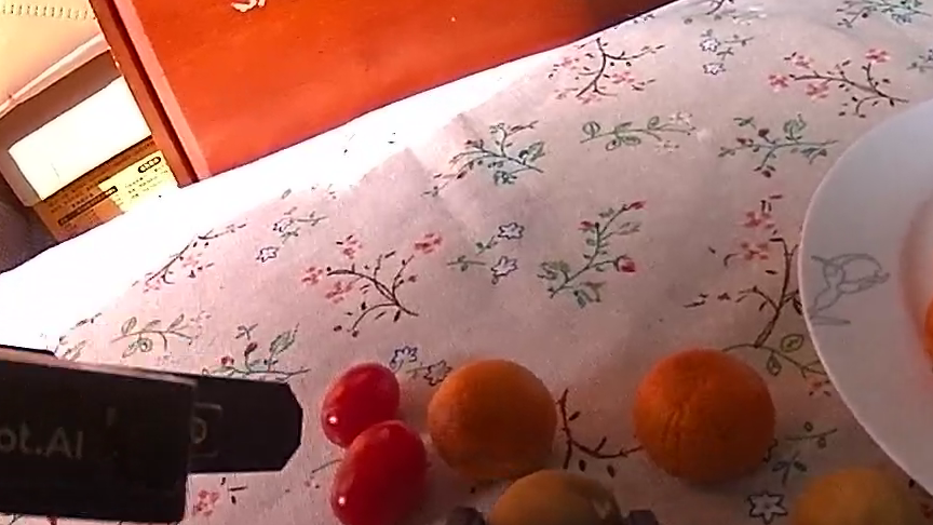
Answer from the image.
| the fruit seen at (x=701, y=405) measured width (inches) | 1.3 |
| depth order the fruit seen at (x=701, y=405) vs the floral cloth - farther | floral cloth |
